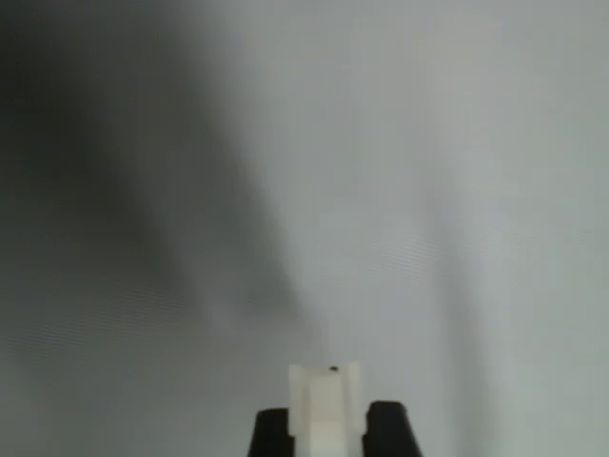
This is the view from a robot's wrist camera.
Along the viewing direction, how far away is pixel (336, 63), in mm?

144

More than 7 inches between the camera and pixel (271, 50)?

no

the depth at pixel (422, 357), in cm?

18.5

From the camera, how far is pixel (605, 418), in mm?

208

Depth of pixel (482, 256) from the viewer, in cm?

17.1

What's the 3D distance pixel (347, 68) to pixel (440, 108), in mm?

27

